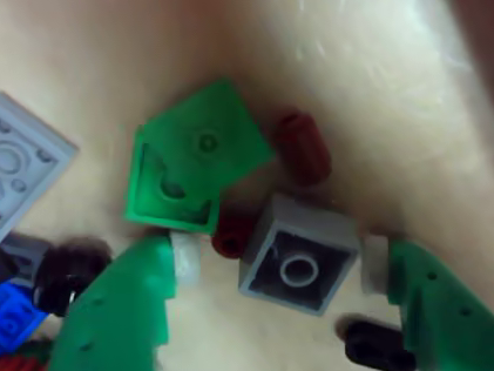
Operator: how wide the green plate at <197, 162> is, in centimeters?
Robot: Somewhere near 2.6 centimeters.
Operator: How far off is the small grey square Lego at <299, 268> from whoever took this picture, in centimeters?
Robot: That's 11.3 centimeters.
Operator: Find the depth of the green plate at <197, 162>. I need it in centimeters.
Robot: It's roughly 10.9 centimeters from the lens.
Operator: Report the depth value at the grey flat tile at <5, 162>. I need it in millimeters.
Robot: Its depth is about 111 millimeters.
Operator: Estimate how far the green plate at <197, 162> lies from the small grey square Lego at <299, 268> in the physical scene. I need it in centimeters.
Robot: 4.0 centimeters
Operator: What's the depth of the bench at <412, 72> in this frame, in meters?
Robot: The depth is 0.106 meters.
